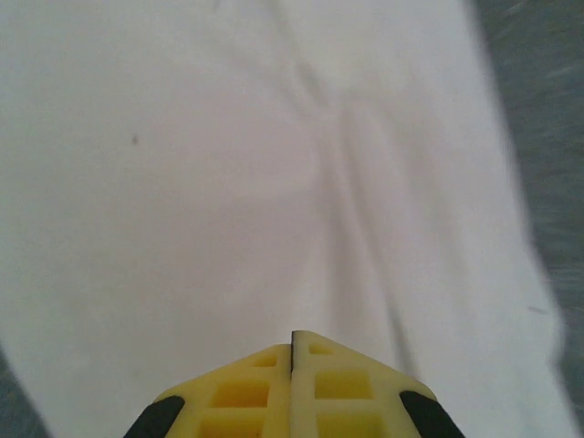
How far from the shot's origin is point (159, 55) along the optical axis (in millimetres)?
122

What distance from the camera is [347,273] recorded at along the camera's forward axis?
0.477ft

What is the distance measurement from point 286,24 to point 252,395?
0.13 metres

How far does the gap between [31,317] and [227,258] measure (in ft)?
0.21

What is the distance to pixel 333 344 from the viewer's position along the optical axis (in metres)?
0.08

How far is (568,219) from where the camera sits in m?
0.18

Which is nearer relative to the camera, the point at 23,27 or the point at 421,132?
the point at 23,27

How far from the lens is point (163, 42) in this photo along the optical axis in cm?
12.3

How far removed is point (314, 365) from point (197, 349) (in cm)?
7.2

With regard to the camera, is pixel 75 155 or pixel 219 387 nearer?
pixel 219 387

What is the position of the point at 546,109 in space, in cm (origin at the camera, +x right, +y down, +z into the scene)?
(12.5, -5.3, 17.1)

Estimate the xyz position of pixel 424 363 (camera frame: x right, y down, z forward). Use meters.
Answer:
(0.061, 0.064, 0.158)

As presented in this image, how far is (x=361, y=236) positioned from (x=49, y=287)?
0.11m

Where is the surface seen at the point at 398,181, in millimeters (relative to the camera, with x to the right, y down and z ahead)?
(46, -16, 150)

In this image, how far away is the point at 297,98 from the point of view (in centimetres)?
13.7

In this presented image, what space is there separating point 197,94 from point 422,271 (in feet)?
0.38

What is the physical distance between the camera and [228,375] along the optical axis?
6.9 cm

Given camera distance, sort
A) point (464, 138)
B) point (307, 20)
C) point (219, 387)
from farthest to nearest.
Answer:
point (464, 138) > point (307, 20) > point (219, 387)

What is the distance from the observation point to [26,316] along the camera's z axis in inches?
4.51

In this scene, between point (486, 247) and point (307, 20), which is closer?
point (307, 20)

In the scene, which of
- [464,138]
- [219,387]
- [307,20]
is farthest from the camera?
[464,138]

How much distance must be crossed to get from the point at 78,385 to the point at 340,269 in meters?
0.10

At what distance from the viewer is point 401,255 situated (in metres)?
0.15
